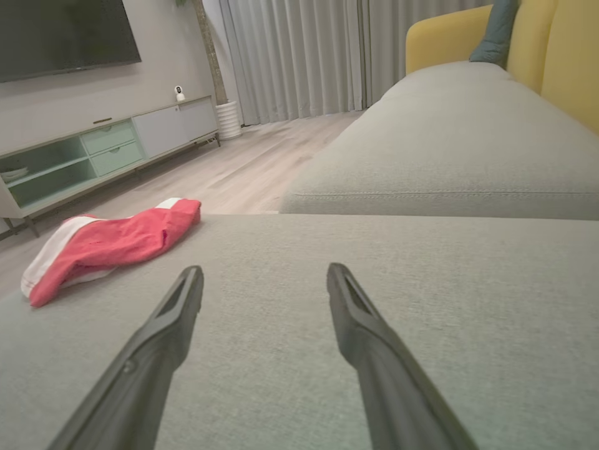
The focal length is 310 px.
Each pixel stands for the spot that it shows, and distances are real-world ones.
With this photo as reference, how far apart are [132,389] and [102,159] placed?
2.431 meters

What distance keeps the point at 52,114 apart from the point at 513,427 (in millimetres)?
2775

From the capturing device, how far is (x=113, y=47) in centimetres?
235.9

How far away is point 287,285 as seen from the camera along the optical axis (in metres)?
0.255

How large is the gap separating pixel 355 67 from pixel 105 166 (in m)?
2.685

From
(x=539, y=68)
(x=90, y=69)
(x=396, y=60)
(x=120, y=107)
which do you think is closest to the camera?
(x=539, y=68)

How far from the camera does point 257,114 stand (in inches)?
159.85

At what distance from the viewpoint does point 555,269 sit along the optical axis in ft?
0.755

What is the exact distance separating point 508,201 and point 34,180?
91.50 inches

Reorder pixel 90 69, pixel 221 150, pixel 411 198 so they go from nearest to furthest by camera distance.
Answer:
pixel 411 198
pixel 90 69
pixel 221 150

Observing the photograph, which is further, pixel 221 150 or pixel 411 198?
pixel 221 150

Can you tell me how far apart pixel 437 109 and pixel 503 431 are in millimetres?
893

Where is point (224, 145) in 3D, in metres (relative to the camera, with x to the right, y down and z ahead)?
(-0.779, -0.828, 3.194)

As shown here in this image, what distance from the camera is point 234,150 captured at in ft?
9.327

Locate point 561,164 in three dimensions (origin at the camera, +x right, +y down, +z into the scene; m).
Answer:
(0.369, -0.085, 0.477)

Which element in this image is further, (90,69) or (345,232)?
(90,69)

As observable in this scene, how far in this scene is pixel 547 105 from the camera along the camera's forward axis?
31.74 inches

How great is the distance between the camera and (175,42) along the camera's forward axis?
305.1 centimetres

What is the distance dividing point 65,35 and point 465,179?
273.3cm

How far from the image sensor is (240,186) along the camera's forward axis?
71.49 inches

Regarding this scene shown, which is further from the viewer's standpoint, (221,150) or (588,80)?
(221,150)

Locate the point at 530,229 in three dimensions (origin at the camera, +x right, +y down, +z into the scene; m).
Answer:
(0.205, 0.005, 0.296)

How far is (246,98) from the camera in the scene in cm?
402.1
